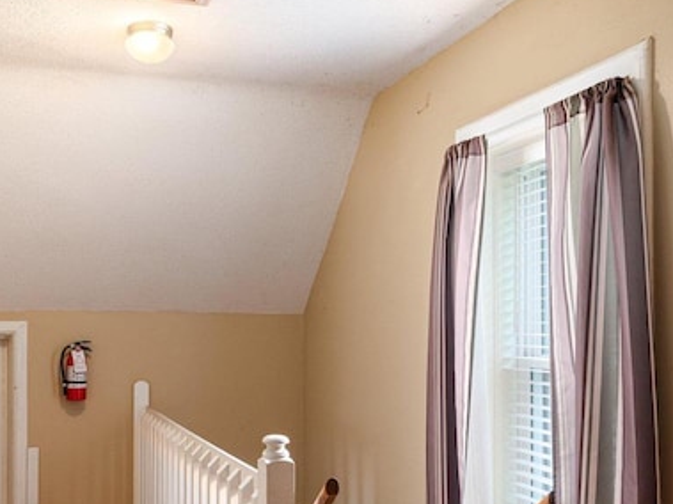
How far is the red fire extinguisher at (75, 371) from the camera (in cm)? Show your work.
Edges: (76, 341), (71, 402)
Real size ≈ 36.0 cm
Apparent size = √((76 - 71)² + (402 - 341)²) = 61 px
Focal length ≈ 810 px
Distance from the camera = focal length · real size / apparent size = 810 · 36.0 / 61 = 478.0 cm
